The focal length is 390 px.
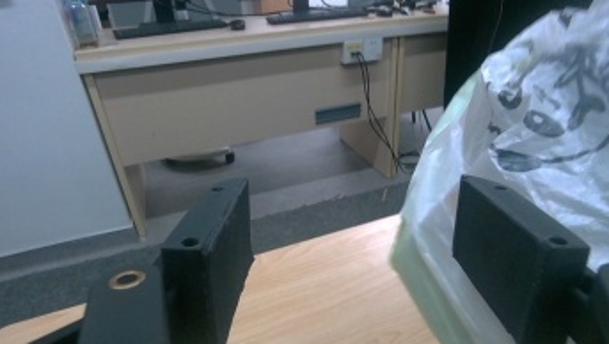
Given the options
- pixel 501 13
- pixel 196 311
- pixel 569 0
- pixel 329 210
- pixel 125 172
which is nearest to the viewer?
pixel 196 311

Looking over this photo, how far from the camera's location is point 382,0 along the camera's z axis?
1.756 metres

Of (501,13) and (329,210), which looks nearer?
(501,13)

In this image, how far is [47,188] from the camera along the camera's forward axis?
52.20 inches

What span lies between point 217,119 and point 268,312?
1118 millimetres

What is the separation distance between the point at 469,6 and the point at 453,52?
15.4cm

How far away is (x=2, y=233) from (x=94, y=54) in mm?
706

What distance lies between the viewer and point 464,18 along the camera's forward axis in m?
1.308

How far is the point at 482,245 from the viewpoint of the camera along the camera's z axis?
85mm

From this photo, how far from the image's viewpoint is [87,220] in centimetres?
142.6

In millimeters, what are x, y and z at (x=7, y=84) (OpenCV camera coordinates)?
(-880, -260, 1163)

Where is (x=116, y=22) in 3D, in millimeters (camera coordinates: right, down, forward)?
(-914, -728, 1905)

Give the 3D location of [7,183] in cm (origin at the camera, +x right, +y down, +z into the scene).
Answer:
(-97.3, 3.9, 127.7)

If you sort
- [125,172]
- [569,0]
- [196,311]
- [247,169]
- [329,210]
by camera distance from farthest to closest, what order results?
1. [247,169]
2. [329,210]
3. [125,172]
4. [569,0]
5. [196,311]

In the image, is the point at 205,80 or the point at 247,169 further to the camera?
the point at 247,169

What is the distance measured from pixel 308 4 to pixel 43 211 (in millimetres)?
1373

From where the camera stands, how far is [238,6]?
6.234 feet

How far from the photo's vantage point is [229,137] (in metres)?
1.499

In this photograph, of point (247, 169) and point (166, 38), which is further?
point (247, 169)

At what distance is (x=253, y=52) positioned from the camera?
4.488ft

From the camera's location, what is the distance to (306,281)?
469 millimetres

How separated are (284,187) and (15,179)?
1.009m
